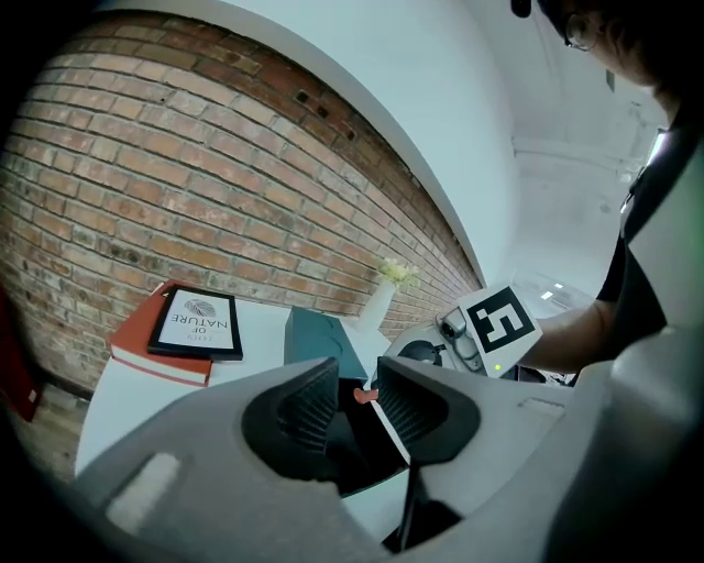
[request] does the camera sit more than 36 centimetres from the point at (300, 225)
Reply YES or NO.
[reply] YES
[request] What depth does the camera see the point at (361, 134) at? Use a full sentence.
[reply] The point at (361, 134) has a depth from the camera of 46.1 centimetres.
[request] quick q: the point at (213, 326) under 11 centimetres from the cam? Reply YES or NO.
[reply] NO
